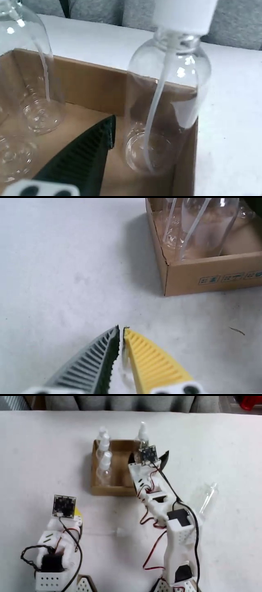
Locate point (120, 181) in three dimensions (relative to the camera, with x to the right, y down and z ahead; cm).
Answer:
(-0.9, 6.6, 16.2)

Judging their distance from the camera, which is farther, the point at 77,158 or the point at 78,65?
the point at 78,65

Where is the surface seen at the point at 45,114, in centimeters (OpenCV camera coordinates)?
(-7.7, 1.5, 18.6)

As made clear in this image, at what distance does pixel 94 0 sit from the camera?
34.2 centimetres

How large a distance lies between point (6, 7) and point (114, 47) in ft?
0.67

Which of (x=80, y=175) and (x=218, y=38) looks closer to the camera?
(x=80, y=175)

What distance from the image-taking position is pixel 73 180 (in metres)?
0.09

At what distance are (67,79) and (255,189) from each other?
7.19 inches

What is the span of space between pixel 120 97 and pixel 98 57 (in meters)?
0.12

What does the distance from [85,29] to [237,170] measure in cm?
30.0

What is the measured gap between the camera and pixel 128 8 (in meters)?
0.33

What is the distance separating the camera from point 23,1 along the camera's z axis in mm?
382

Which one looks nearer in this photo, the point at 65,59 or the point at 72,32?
the point at 65,59

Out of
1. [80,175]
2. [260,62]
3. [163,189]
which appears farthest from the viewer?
[260,62]

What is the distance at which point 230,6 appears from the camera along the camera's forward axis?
285 mm

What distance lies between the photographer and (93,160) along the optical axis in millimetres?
100

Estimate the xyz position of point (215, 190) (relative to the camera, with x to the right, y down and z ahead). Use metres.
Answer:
(0.066, 0.072, 0.160)

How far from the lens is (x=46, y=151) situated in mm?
177

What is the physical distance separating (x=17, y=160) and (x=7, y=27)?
0.339 ft

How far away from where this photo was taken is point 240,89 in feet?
0.83

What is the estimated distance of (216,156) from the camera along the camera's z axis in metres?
0.18

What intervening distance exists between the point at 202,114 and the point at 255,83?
0.10 m

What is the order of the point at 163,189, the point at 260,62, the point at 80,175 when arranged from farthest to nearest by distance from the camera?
the point at 260,62 → the point at 163,189 → the point at 80,175
